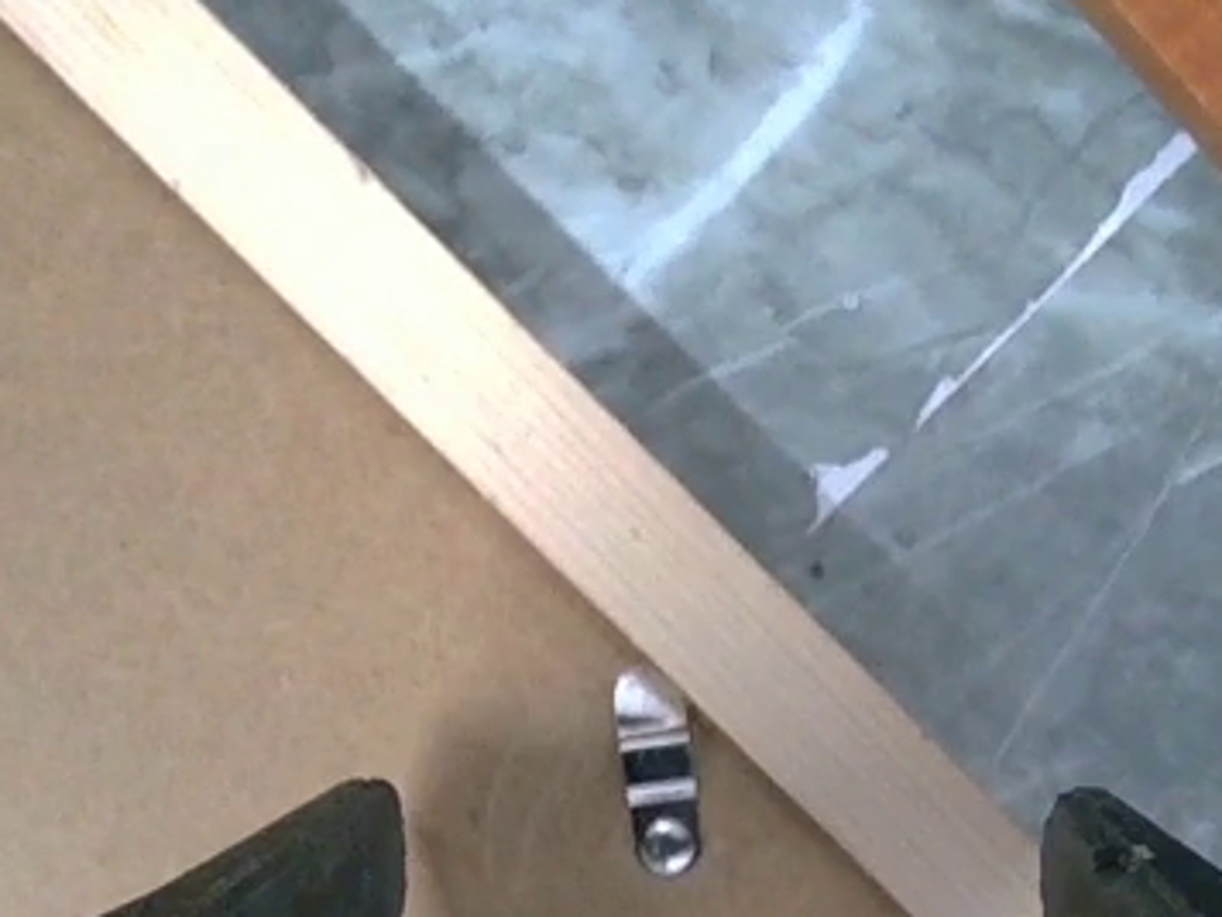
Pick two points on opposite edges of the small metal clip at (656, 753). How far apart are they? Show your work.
Real size: about 2.3 cm
Opposite edges: (644, 672), (676, 875)
Size in pixels = sqrt((676 - 644)^2 + (875 - 672)^2) = 206 px
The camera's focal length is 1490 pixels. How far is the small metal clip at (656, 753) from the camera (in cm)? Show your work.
Depth = focal length * real size / size in pixels = 1490 * 2.3 / 206 = 16.6 cm
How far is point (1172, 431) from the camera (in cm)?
17.3
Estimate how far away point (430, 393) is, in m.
0.147
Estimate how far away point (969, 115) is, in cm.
16.8
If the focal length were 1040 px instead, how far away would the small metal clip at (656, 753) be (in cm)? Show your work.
Depth = focal length * real size / size in pixels = 1040 * 2.3 / 206 = 11.6 cm
